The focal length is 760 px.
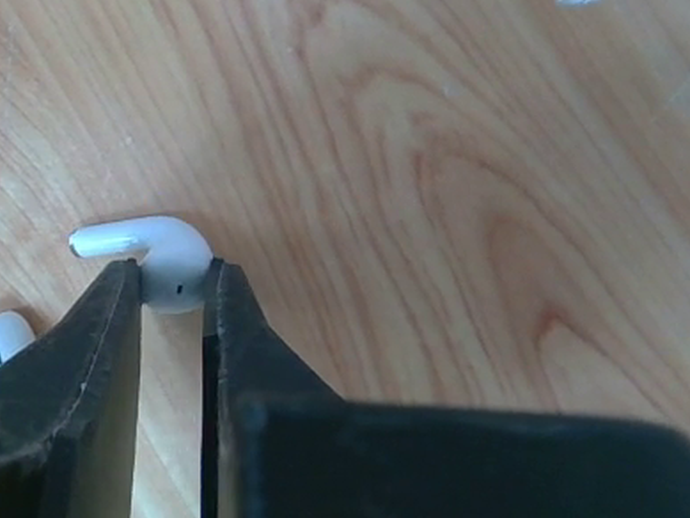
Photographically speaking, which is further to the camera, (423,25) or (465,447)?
(423,25)

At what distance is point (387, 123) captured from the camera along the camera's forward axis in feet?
0.474

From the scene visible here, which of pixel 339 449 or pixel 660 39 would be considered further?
pixel 660 39

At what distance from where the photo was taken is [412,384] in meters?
0.155

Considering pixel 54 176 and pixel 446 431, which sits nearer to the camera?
pixel 446 431

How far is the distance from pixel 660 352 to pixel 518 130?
4.7 cm

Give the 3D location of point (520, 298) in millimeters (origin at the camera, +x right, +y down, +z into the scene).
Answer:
(31, 7, 150)

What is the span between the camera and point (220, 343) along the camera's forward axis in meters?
0.100

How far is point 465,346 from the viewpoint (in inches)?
6.02

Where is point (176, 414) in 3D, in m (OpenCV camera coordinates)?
(-0.036, 0.033, 0.161)

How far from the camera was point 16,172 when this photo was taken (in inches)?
5.99

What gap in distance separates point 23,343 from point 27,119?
0.155 ft

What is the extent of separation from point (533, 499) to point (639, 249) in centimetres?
12.1

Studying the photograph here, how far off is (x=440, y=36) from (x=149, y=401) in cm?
9.4

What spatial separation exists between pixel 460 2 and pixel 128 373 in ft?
0.284

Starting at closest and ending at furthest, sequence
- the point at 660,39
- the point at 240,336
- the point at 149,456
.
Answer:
the point at 240,336 < the point at 660,39 < the point at 149,456

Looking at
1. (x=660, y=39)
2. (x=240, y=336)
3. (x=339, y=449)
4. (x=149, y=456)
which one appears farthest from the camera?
(x=149, y=456)

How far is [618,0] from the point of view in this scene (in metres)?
0.137

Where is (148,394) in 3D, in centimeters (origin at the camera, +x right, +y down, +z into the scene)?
(-4.2, 2.9, 16.1)

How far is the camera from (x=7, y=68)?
0.147 meters

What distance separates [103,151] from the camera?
0.150 m

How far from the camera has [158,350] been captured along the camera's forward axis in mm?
158

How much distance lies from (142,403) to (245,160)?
57mm
